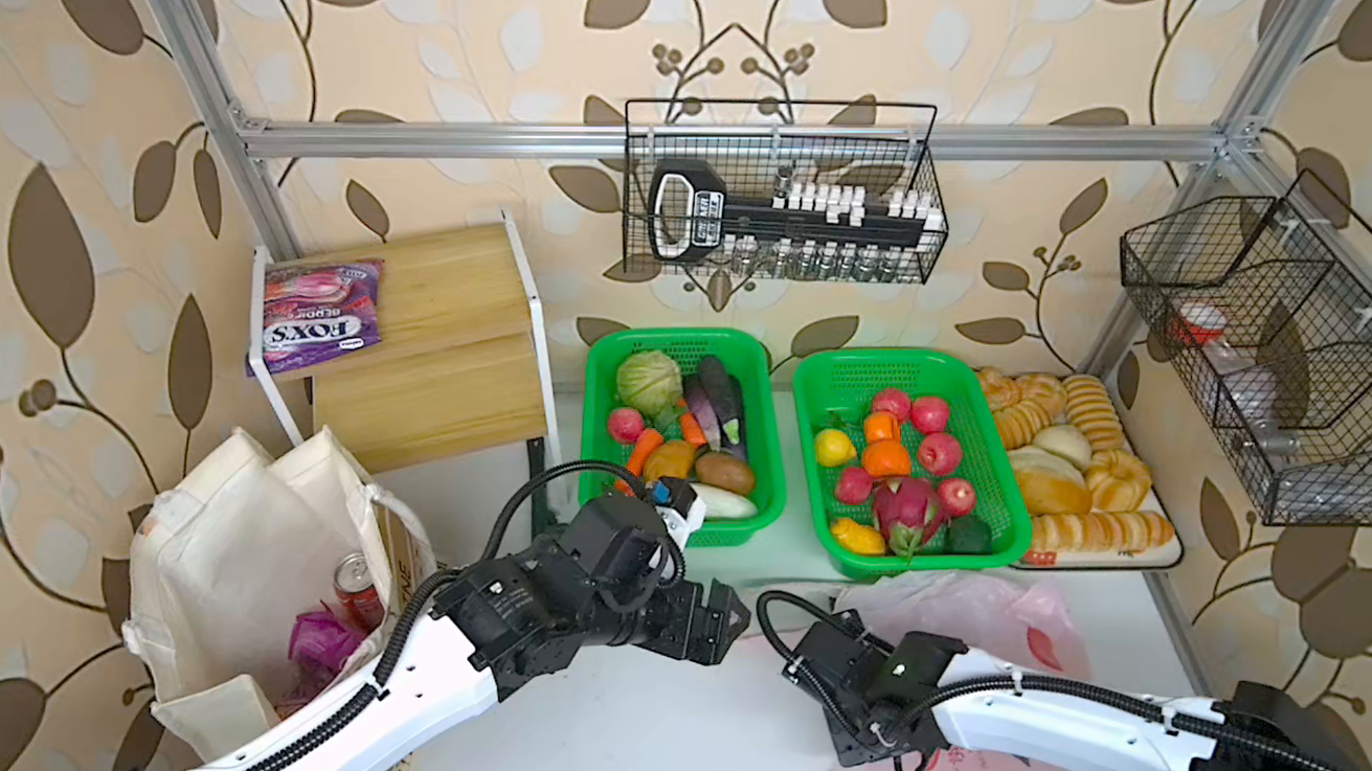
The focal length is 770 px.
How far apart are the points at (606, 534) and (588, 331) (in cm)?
70.2
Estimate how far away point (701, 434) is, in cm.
110.9
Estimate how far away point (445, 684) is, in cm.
46.8
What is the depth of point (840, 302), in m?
1.139
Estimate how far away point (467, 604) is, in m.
0.509
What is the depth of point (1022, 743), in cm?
52.6
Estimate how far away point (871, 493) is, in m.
1.041
